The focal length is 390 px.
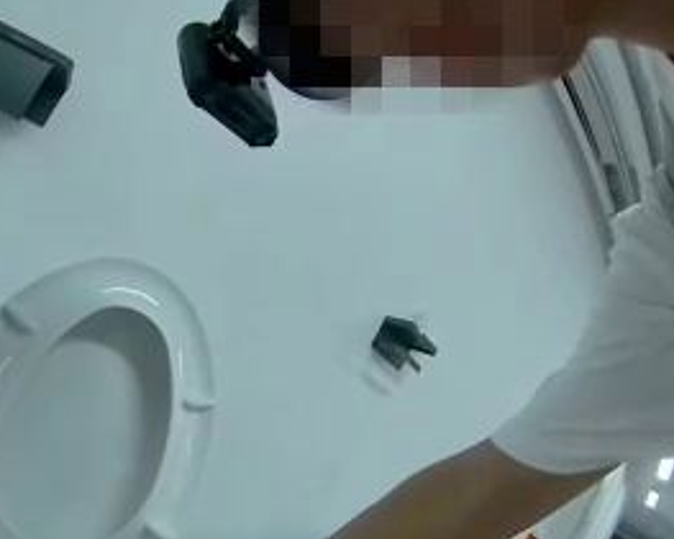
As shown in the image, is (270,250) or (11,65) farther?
(270,250)

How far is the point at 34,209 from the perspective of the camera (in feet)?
1.879

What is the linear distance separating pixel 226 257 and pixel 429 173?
0.696 meters

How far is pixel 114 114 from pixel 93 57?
122 millimetres

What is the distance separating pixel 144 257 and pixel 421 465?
1234 millimetres

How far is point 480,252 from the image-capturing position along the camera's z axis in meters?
1.461

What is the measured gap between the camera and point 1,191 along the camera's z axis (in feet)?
1.746

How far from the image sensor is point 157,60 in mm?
727

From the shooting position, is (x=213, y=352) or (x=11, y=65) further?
(x=213, y=352)

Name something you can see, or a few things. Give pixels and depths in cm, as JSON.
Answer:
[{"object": "toilet", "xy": [57, 437], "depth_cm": 34.8}]

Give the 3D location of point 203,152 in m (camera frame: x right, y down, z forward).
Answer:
(-0.254, -0.250, 0.793)

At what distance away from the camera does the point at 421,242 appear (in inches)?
48.96

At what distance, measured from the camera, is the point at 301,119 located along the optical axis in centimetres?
94.9

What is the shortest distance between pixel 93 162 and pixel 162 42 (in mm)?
297

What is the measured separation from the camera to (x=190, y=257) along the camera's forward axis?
2.558 feet

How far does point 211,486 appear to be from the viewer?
32.99 inches

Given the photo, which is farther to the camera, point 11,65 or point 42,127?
point 42,127

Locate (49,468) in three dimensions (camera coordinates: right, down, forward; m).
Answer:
(-0.324, 0.227, 0.326)
